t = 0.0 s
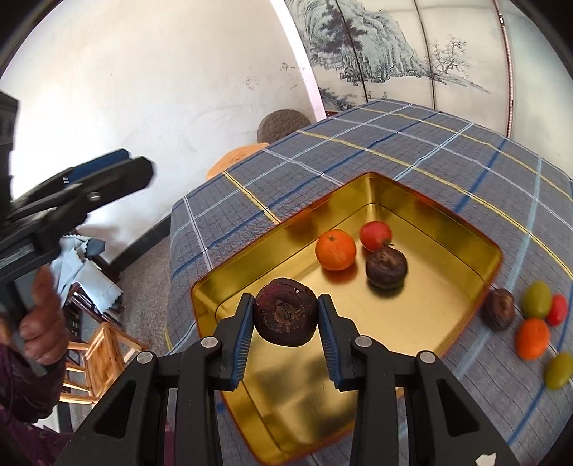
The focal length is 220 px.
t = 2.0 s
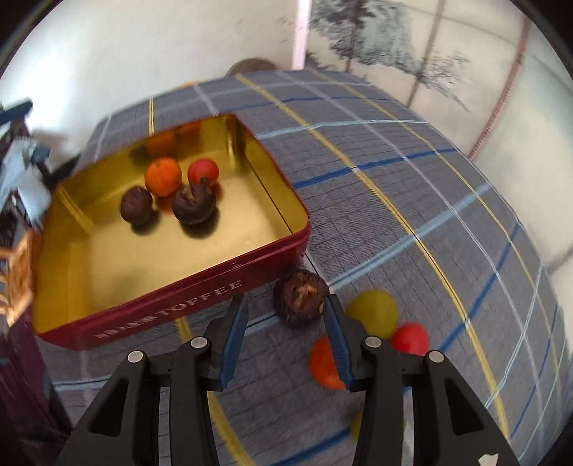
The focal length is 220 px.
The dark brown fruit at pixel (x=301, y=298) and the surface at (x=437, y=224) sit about 19.1 centimetres from each other.
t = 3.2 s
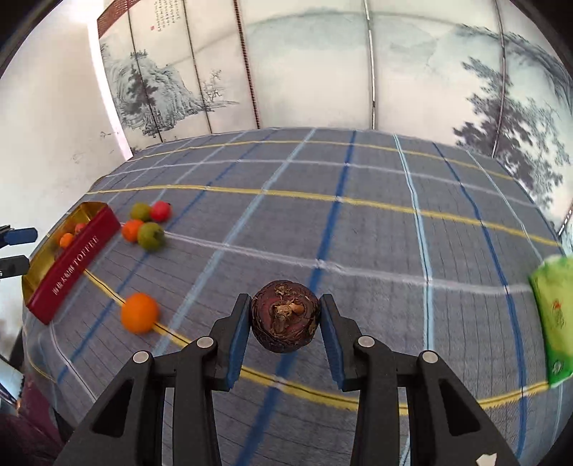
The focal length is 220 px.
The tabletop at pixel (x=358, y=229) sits 22.8 centimetres from the camera.
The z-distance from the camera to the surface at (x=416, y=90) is 52.3 centimetres.
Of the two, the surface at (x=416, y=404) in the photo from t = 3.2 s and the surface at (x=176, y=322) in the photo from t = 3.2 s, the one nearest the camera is the surface at (x=416, y=404) in the photo from t = 3.2 s.
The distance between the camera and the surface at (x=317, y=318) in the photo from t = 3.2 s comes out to 10.8 centimetres.
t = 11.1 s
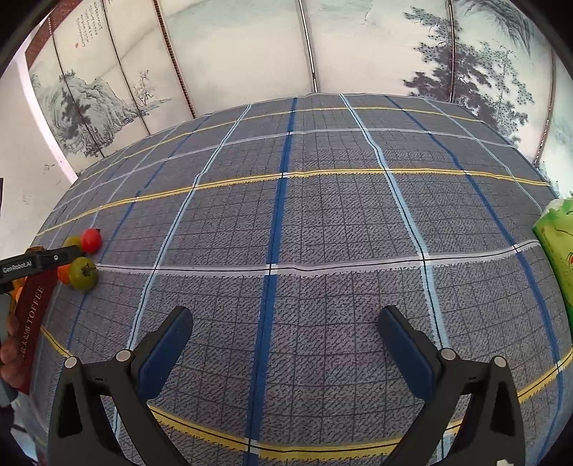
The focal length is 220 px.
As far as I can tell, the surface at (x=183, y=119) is 79.2 centimetres from the camera.
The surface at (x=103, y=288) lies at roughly 16.2 centimetres from the camera.
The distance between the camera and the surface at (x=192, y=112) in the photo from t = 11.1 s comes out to 73.7 centimetres.
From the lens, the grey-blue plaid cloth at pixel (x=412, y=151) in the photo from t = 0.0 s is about 31.6 centimetres away.
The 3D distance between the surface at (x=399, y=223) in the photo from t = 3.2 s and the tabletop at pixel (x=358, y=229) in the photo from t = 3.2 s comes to 5.2 centimetres.
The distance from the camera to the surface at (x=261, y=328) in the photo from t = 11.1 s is 12.2 centimetres.
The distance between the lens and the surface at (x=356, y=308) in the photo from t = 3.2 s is 16.4 centimetres.
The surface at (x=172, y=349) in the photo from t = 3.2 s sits 15.3 centimetres from the camera.
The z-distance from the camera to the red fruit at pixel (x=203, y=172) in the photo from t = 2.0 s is 18.7 centimetres.
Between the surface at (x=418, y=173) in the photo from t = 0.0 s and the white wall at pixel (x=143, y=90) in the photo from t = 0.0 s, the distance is 161.8 centimetres.
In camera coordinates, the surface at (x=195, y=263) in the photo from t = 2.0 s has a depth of 16.6 centimetres.
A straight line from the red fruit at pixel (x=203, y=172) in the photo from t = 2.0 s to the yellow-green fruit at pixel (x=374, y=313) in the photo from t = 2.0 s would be 18.2 centimetres long.
